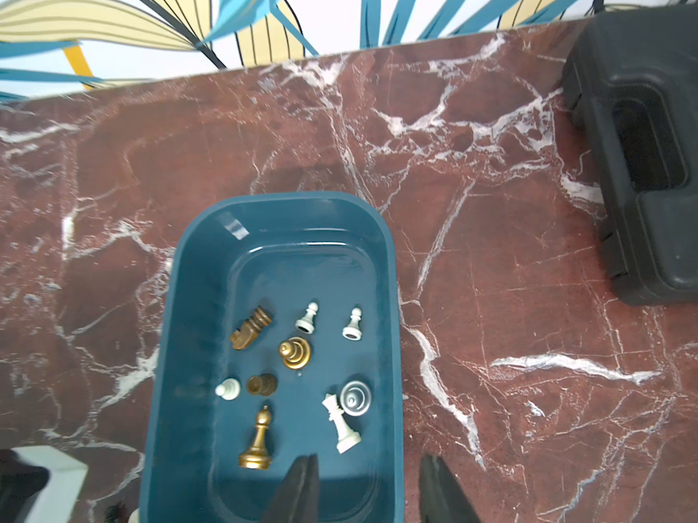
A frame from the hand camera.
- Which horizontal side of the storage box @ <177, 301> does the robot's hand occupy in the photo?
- right
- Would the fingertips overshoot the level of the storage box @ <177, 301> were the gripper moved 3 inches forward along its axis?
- no
